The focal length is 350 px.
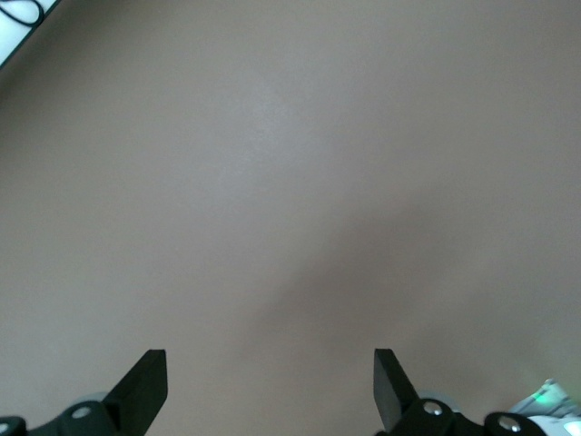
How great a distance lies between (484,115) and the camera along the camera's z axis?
505mm

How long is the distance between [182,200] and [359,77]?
0.31 meters

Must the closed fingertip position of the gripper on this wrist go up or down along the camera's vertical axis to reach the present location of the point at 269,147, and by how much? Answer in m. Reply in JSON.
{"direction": "up", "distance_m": 0.170}

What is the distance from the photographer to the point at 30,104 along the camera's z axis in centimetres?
50.4

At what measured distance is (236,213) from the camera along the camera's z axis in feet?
1.73

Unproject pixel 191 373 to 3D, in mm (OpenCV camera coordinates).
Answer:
(-164, 243, 561)

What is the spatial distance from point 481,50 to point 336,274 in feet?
1.25

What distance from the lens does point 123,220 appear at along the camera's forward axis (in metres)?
0.53

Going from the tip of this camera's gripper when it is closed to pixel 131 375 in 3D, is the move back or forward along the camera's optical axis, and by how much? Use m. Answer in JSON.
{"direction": "back", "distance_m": 0.041}

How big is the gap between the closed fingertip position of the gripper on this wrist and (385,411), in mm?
57

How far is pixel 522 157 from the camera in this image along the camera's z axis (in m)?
0.51

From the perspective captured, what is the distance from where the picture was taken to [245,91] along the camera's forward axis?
502 millimetres

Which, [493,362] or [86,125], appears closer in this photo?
[86,125]

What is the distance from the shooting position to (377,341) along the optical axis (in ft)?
1.81

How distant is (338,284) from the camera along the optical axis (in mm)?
540

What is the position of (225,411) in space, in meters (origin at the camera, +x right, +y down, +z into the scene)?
(-0.110, 0.307, 0.569)

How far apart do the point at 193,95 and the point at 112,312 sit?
35.6cm

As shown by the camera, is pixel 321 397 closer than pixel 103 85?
No

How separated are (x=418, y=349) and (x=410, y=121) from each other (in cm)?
35.1

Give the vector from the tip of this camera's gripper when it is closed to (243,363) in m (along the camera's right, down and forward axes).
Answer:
(-0.068, 0.163, 0.394)

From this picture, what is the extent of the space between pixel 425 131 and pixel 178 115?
14.10 inches

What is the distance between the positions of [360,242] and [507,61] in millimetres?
330

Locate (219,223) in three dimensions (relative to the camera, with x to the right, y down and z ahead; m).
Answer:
(-0.111, 0.003, 0.528)

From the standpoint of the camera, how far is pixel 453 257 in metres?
0.53

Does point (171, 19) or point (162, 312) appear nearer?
point (171, 19)
